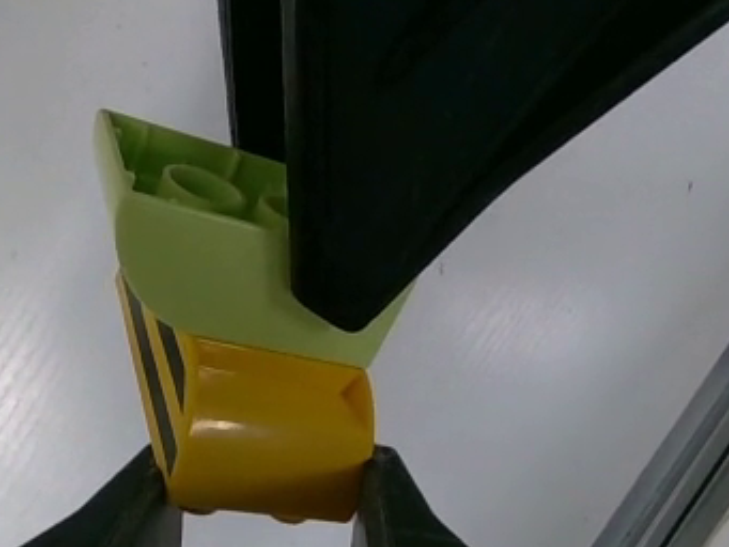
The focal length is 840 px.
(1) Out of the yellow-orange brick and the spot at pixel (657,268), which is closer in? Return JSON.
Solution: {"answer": "yellow-orange brick"}
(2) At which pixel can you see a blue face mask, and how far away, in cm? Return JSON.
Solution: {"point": null, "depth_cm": null}
